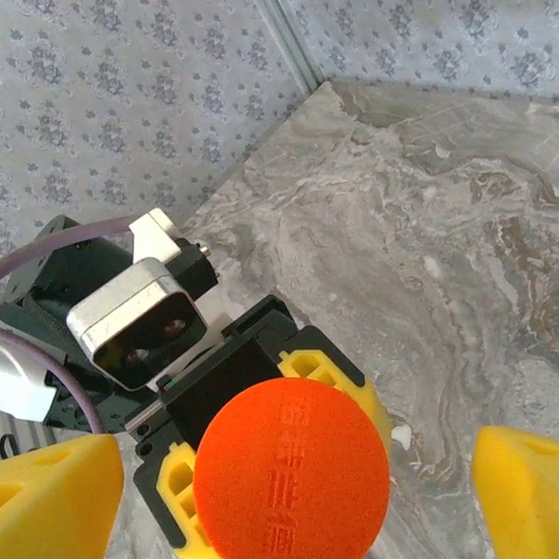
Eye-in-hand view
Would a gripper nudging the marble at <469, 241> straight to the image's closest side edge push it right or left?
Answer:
right
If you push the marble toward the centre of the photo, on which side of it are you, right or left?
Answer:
right
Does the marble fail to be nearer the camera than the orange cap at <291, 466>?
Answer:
yes
